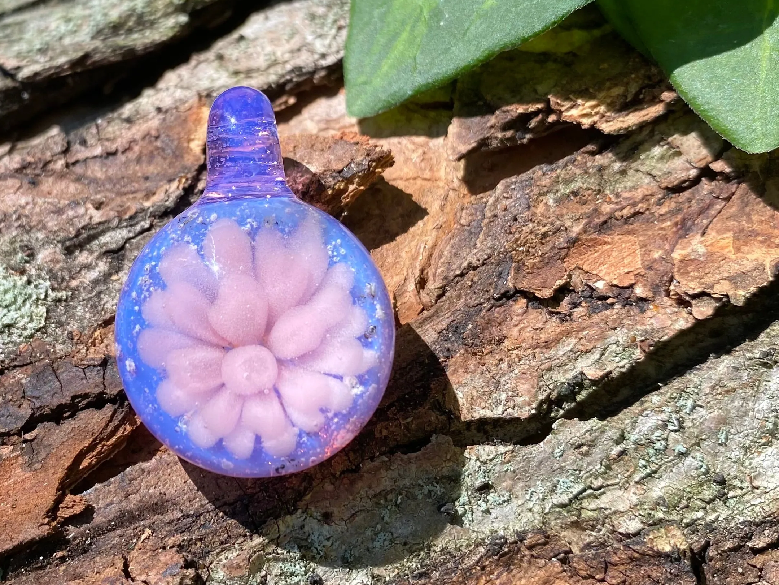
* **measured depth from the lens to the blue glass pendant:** 13 centimeters
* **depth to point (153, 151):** 15 centimeters
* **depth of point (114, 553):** 13 centimeters
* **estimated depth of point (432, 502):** 13 centimeters
